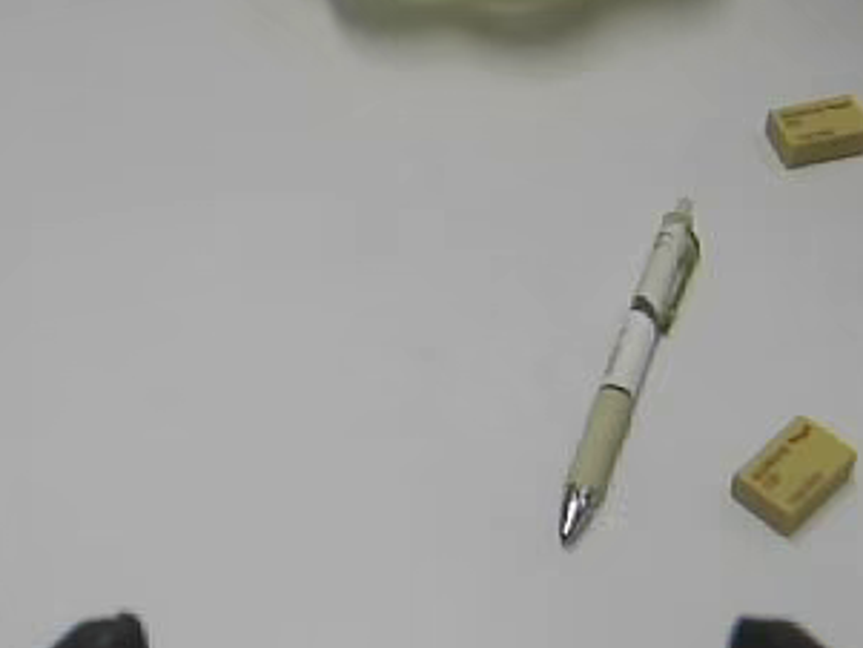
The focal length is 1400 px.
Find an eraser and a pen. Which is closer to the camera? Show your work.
Eraser: pixel (784, 486), depth ≈ 39.1 cm
Pen: pixel (675, 248), depth ≈ 46.1 cm
Compare the depths: 39.1 < 46.1
Closer to the camera: eraser
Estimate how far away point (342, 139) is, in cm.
51.8
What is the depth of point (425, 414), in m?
0.428
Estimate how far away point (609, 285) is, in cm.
46.2
